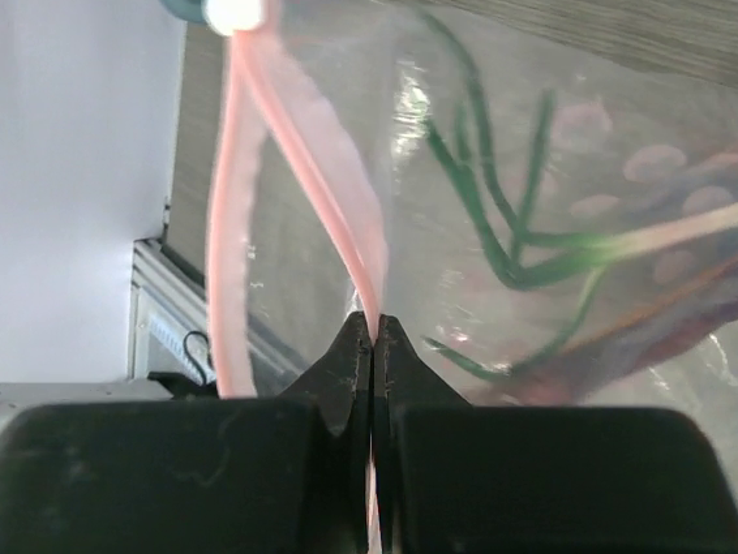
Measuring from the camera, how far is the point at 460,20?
374mm

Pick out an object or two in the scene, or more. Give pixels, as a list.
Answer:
- pink zipper [344, 174]
- white slider [234, 4]

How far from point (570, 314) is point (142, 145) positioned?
24.00 inches

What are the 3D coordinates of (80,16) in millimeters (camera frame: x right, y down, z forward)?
(-322, -291, 567)

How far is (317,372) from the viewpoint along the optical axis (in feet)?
0.321

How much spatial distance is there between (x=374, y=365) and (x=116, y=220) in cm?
74.1

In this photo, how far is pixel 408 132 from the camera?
16.12 inches

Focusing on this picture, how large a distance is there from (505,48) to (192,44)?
0.391 meters

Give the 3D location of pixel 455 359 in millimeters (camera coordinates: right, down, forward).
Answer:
(73, 69, 432)

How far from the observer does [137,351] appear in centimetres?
86.0

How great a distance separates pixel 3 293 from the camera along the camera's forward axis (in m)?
0.672

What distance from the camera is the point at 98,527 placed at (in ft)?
0.102

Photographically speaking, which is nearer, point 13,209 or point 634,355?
point 634,355

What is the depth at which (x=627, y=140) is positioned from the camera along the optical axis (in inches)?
12.60

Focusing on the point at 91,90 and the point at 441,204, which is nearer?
the point at 441,204

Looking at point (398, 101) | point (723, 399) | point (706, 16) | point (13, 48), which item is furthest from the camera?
point (13, 48)

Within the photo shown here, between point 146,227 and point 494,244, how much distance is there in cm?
59.1

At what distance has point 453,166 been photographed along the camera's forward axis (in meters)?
0.391
